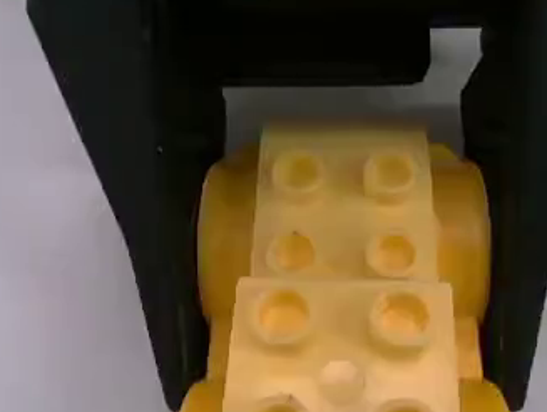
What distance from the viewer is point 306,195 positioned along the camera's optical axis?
111 mm

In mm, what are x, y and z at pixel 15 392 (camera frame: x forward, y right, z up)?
(145, -55, -40)

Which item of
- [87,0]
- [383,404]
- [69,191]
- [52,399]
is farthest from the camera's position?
[69,191]

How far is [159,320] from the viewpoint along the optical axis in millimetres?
122

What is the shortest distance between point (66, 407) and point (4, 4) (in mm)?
131

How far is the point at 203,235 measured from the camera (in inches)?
4.74

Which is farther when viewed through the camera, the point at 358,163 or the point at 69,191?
the point at 69,191

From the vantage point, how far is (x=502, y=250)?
113 mm

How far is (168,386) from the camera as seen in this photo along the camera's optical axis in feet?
0.419

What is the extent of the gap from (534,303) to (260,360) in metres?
0.055

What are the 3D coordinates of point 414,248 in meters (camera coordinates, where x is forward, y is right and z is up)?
(0.105, 0.023, -0.007)

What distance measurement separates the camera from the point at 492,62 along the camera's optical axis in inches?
4.81

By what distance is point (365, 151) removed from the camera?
0.115 m

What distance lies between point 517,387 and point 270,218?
5.9cm

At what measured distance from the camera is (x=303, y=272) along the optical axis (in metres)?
0.106

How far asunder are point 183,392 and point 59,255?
5.5 centimetres

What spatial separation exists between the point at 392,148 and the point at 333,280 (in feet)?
0.087

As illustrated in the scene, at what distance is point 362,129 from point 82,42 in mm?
49

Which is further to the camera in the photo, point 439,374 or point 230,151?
point 230,151

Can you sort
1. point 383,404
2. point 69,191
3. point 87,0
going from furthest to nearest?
point 69,191 → point 87,0 → point 383,404

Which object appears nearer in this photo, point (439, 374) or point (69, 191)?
point (439, 374)

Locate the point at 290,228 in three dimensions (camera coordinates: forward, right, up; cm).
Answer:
(11.0, 0.3, -0.4)

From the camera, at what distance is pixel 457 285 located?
0.113 meters
